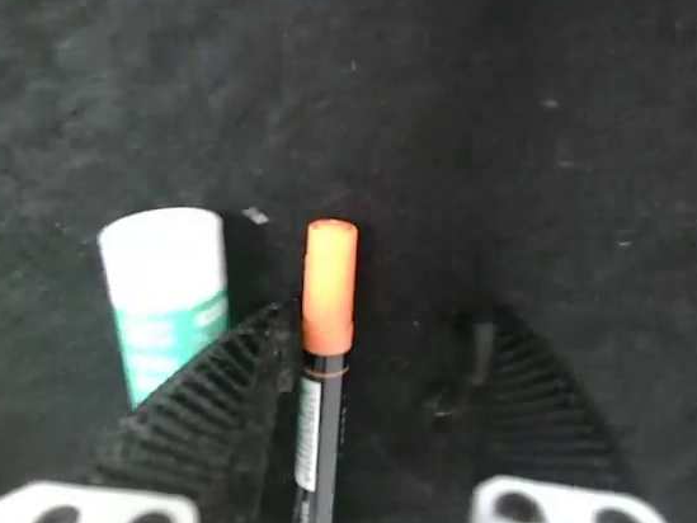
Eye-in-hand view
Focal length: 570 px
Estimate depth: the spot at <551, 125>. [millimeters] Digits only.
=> 107
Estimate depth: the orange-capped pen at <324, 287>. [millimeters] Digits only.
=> 111
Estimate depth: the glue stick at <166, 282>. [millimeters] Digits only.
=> 102
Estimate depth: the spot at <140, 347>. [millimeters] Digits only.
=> 107
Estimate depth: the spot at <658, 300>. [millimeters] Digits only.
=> 120
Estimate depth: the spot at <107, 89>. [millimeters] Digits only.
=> 106
